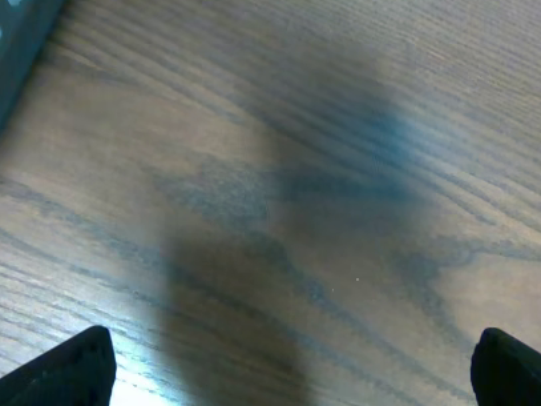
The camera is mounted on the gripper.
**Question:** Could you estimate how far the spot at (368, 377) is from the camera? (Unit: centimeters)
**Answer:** approx. 18.6 cm

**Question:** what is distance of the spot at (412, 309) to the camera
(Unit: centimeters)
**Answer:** approx. 19.4 cm

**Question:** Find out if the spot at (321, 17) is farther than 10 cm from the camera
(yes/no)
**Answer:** yes

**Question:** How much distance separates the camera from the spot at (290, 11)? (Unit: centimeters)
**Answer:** approx. 21.6 cm

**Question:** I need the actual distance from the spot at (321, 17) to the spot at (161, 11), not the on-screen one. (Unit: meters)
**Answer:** approx. 0.079 m

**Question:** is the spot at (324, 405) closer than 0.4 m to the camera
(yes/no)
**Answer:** yes

